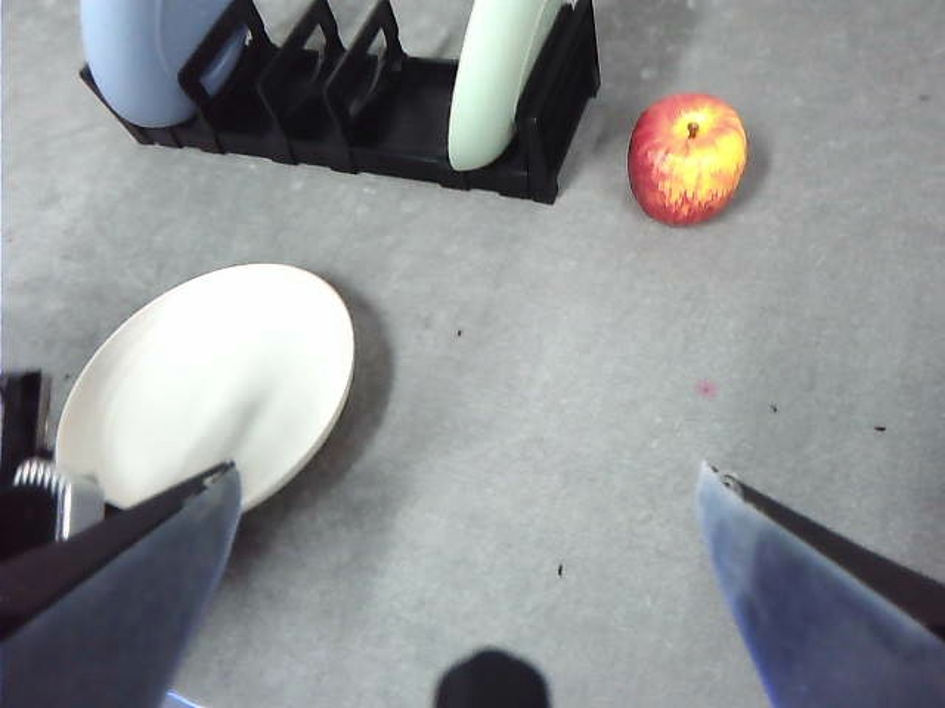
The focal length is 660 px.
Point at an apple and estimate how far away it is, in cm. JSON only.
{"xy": [687, 155], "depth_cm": 38.6}
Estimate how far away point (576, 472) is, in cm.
37.9
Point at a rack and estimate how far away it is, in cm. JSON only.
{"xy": [356, 109], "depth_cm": 52.2}
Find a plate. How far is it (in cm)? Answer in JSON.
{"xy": [228, 369], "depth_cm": 46.1}
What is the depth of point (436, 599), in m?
0.363
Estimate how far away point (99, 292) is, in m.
0.531
